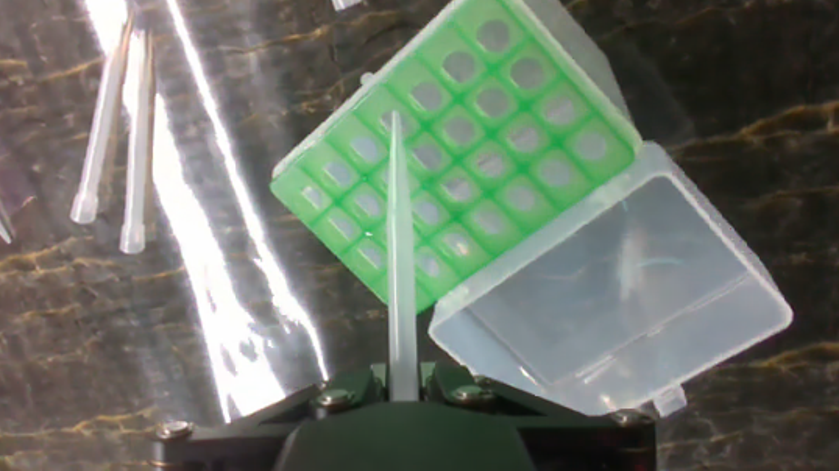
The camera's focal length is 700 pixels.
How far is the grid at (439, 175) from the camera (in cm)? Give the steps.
Physical span ≈ 12.2 cm
Opposite edges: (344, 263), (566, 59)
Span in pixels = √((566 − 344)² + (263 − 59)²) = 301 px
Distance = focal length × physical span / span in pixels = 700 × 12.2 / 301 = 28.4 cm
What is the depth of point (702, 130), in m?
0.376
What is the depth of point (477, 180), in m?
0.267
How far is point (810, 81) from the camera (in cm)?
35.5
